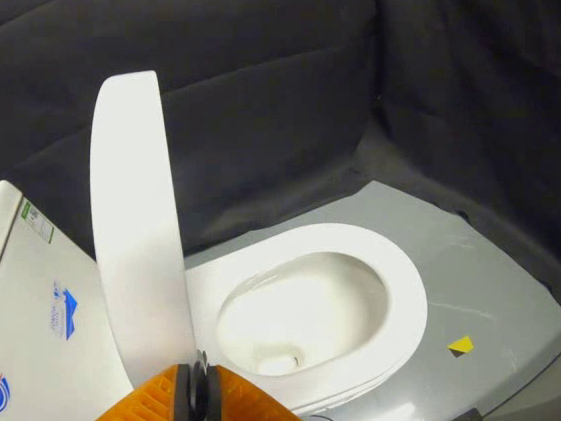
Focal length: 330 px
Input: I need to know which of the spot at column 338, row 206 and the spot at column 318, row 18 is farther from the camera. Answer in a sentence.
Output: For the spot at column 338, row 206 versus the spot at column 318, row 18, the deeper object is the spot at column 338, row 206.
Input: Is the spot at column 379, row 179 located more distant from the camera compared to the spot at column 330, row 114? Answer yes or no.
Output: yes
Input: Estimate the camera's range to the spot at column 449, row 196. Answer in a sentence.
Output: Measured from the camera, the spot at column 449, row 196 is 107.1 cm away.
